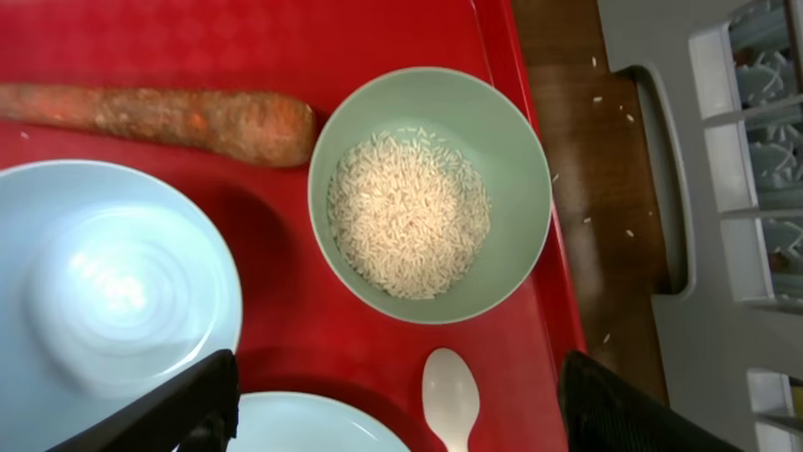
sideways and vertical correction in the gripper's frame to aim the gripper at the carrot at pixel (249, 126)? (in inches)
Left by 2.7 inches, up by 1.3 inches.
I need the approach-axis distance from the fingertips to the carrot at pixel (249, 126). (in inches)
4.4 inches.
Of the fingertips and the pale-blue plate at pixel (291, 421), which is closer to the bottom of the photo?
The pale-blue plate at pixel (291, 421).
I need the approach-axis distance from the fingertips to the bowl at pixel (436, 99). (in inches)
5.7 inches.
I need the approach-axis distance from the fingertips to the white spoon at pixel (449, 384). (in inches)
3.9 inches.
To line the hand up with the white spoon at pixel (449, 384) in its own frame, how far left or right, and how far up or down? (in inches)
Right by 1.1 inches, down by 4.4 inches.
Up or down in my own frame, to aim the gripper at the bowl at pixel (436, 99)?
Up.
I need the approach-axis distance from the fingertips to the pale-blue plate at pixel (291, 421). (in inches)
3.0 inches.
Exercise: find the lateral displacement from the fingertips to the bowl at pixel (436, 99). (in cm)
Right by 1.8 centimeters.
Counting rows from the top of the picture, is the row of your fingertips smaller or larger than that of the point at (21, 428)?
Smaller.
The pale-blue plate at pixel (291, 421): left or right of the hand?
Left.
